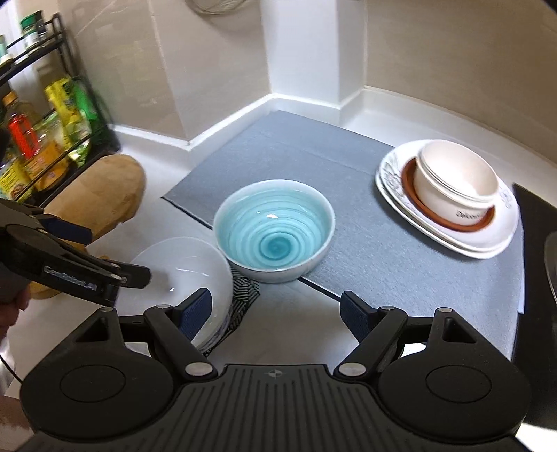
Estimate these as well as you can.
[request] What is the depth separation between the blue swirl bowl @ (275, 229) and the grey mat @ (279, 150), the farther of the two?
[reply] Roughly 11.0 cm.
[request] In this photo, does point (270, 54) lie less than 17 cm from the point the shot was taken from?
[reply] No.
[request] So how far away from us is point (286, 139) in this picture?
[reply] 42.9 cm.
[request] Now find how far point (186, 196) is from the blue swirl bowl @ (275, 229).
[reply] The distance is about 15.6 cm.
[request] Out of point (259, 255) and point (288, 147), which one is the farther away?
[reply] It's point (288, 147).
